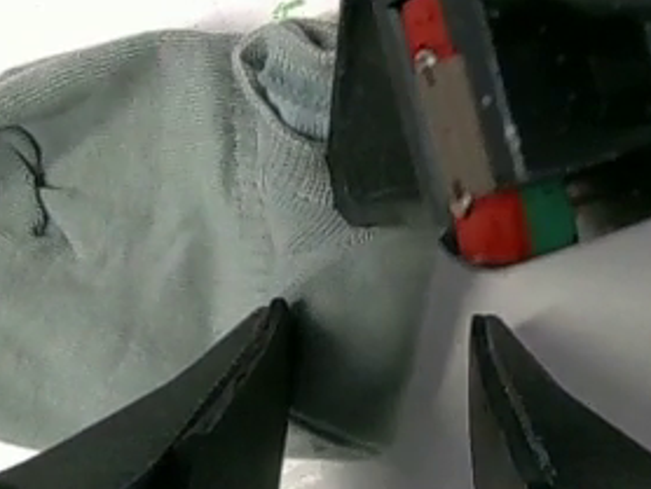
Give me the depth of point column 237, row 244. No need to be exact.
7in
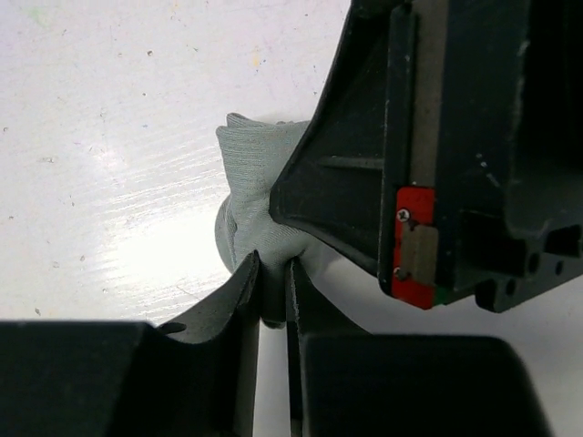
Give me the depth of point column 409, row 314. No need to be exact.
6in
